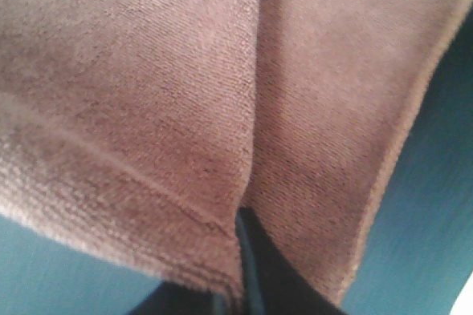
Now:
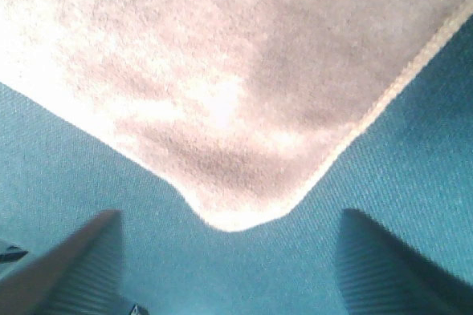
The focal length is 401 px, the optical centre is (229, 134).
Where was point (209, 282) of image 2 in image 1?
out of view
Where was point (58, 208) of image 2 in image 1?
out of view
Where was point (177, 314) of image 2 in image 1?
out of view
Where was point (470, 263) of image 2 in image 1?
out of view
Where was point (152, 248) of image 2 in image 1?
out of view
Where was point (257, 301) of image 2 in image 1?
out of view
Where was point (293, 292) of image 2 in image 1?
out of view
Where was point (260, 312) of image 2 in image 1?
out of view
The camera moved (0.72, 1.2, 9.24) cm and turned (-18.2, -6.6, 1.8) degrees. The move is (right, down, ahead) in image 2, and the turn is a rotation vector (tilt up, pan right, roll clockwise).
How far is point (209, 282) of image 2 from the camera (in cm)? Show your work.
Same point in image 1: out of view, so can't triangulate
Depth ≈ 26.9 cm
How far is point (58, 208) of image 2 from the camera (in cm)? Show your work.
Same point in image 1: out of view, so can't triangulate
Depth ≈ 26.9 cm
